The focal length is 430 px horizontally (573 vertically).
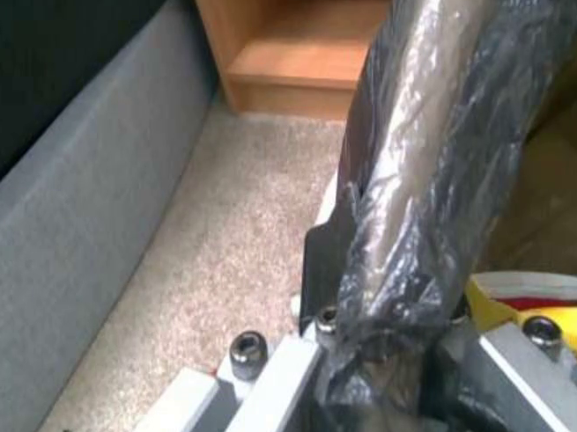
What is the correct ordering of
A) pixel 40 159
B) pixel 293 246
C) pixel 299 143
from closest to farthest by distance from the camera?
pixel 40 159, pixel 293 246, pixel 299 143

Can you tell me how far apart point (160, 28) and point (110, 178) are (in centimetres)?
19.5

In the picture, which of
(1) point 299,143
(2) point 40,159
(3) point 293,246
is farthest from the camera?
(1) point 299,143

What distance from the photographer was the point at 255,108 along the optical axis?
2.731ft

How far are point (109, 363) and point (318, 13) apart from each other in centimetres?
58.5

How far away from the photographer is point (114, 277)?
655 millimetres

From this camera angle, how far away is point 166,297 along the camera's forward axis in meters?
0.648

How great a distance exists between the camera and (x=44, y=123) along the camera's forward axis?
0.546 m

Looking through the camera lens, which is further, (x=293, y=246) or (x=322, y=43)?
(x=322, y=43)

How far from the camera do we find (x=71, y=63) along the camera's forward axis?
56.4 centimetres

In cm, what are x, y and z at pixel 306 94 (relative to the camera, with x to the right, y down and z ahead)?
(3.5, -16.1, 76.2)

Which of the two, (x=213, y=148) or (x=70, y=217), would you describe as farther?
(x=213, y=148)

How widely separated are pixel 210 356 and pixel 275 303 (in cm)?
9.7

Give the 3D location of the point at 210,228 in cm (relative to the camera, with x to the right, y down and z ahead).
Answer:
(-11.9, 1.4, 69.8)

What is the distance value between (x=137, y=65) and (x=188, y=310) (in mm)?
277

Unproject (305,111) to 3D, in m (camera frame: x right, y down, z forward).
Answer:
(0.032, -0.143, 0.784)

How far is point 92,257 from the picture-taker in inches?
24.18

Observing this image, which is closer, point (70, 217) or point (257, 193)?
point (70, 217)

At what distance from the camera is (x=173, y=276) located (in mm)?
665

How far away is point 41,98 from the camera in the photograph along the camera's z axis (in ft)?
1.759

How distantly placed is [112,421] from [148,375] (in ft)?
0.183

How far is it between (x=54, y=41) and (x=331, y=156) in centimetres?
40.2

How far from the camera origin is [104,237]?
62.8 cm
